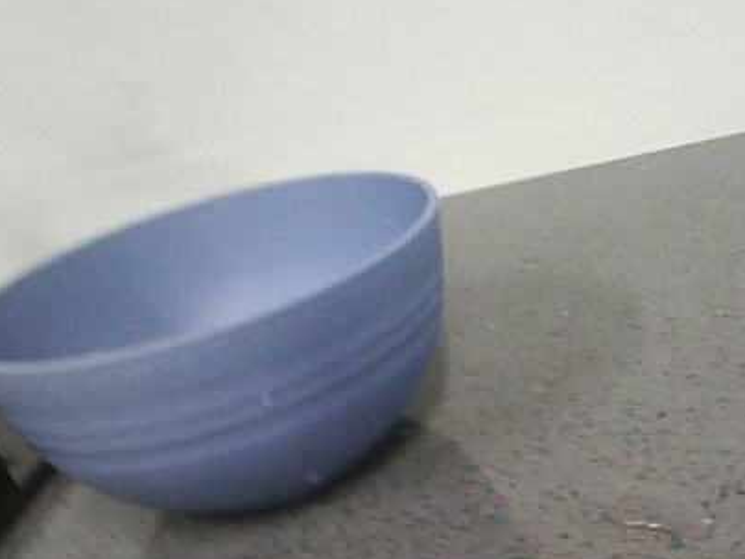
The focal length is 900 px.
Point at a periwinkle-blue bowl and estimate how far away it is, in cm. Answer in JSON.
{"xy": [222, 351], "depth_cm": 21.9}
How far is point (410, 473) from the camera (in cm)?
28.2
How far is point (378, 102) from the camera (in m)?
0.540
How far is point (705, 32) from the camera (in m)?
0.525
